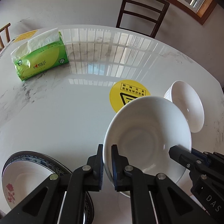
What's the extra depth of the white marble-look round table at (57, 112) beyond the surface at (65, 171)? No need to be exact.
6 centimeters
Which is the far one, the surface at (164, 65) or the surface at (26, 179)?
the surface at (164, 65)
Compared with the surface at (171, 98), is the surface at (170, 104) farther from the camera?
no
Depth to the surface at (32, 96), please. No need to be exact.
19 centimeters
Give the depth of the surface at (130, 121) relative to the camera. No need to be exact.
13 centimeters
